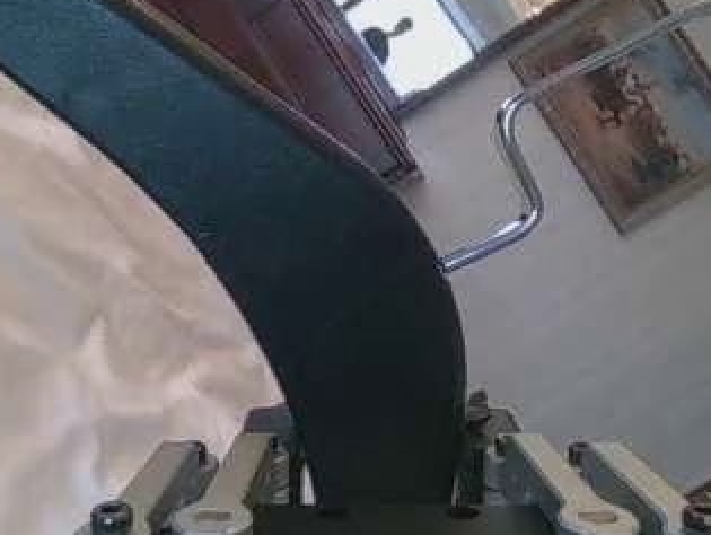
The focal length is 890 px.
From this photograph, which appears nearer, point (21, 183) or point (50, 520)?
point (50, 520)

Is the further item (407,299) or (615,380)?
(615,380)

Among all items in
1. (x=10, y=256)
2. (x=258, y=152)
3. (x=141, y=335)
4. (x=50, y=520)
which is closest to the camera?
(x=258, y=152)

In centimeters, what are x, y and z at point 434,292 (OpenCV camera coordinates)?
(1.5, 0.4, 16.5)

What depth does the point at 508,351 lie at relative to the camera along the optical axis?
3.489 metres

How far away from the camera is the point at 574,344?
3458 millimetres

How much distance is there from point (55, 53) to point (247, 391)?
0.820 m

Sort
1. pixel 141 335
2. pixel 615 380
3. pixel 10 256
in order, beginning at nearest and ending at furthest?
pixel 10 256, pixel 141 335, pixel 615 380

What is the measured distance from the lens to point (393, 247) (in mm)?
161

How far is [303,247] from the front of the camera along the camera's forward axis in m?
0.160

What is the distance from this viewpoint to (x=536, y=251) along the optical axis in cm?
345.6

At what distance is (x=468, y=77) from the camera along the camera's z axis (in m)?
3.451

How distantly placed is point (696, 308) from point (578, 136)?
31.08 inches

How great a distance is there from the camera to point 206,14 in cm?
307.5

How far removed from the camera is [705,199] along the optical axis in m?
3.376

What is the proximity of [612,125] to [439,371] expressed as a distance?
3.413 meters

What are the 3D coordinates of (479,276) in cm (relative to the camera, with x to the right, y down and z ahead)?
(48.4, 3.1, 349.0)

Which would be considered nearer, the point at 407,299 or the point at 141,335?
the point at 407,299

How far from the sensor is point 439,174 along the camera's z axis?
11.447ft

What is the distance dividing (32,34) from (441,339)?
0.091 meters

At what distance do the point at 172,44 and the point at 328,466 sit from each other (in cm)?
8.5

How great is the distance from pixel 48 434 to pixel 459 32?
3.102 meters

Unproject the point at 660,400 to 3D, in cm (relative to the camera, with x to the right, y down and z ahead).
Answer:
(116.2, 50.5, 342.9)
